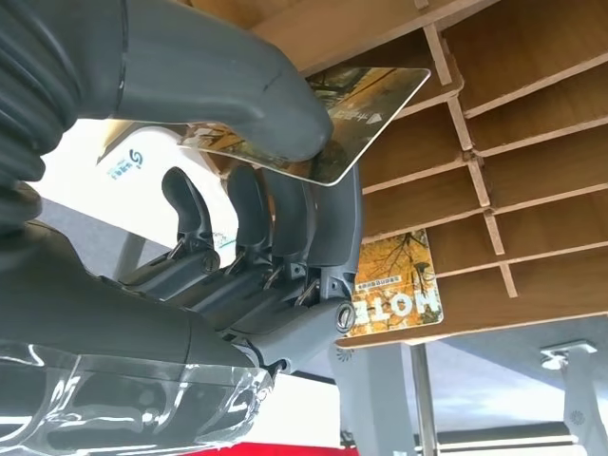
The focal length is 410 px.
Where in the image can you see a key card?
(351, 115)

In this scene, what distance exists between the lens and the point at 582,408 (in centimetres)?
279.3

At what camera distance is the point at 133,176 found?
28.0cm

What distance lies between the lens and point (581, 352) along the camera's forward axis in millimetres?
2968

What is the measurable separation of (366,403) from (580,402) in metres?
2.43

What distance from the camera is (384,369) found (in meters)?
1.41

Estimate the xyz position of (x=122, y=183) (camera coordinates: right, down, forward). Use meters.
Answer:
(-0.126, -0.030, 0.288)

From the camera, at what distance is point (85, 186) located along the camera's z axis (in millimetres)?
316

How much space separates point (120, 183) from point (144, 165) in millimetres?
32

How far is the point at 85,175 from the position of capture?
1.007 ft

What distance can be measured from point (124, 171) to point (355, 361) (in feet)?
4.20

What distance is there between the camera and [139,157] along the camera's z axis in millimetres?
265

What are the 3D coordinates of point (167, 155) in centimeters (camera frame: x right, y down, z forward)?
(-8.5, -4.6, 26.1)

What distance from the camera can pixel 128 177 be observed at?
281mm
